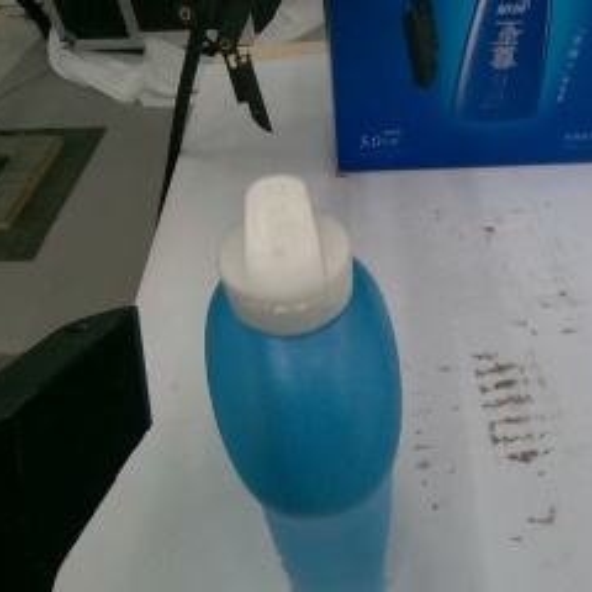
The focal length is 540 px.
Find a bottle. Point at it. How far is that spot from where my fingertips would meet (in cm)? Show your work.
Where the fingertips would meet: pixel (391, 326), depth ~ 11.2 cm
Bottle: pixel (302, 349), depth ~ 13.1 cm
Forward = object depth - fingertip depth = 13.1 - 11.2 = 1.9 cm
Right of the fingertips ~ -2.0 cm
Down from the fingertips ~ 0.7 cm
Distance = sqrt(forward**2 + right**2 + down**2) = sqrt(1.9**2 + (-2.0)**2 + 0.7**2) = 2.8 cm
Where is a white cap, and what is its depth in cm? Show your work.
Location: (287, 262)
Edges: (286, 176), (286, 334)
Size in the image = 334 - 176 = 158 px
True size ~ 3.9 cm
Distance from the camera = focal length * true size / size in the image = 540 * 3.9 / 158 = 13.3 cm
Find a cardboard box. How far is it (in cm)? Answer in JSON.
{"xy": [479, 82], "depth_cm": 40.0}
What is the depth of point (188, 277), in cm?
39.0
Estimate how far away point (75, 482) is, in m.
0.07
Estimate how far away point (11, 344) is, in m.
1.18
